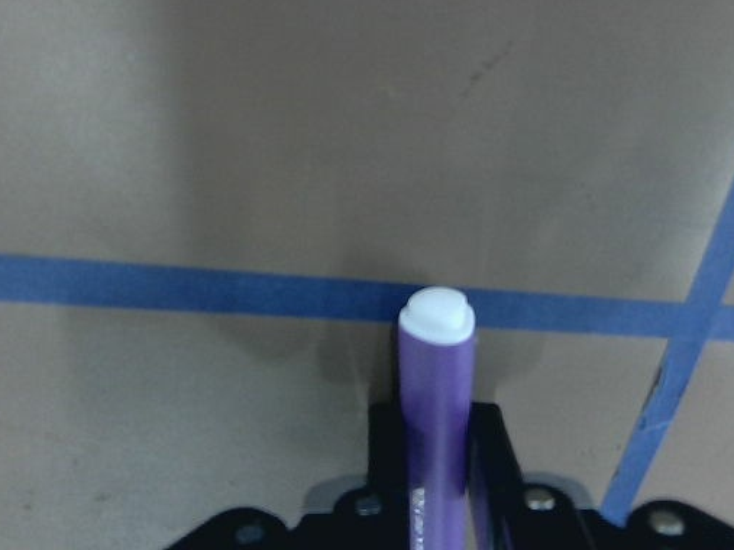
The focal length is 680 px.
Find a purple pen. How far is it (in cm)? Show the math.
Position in the image: (437, 317)
Edge pixels: (404, 418), (468, 418)
Size in the image = 468 − 404 = 64 px
Physical size ≈ 1.4 cm
Depth = focal length × physical size ÷ size in the image = 680 × 1.4 ÷ 64 = 14.9 cm
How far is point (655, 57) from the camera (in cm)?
15.8
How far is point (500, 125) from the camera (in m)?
0.16
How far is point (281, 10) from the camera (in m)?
0.14
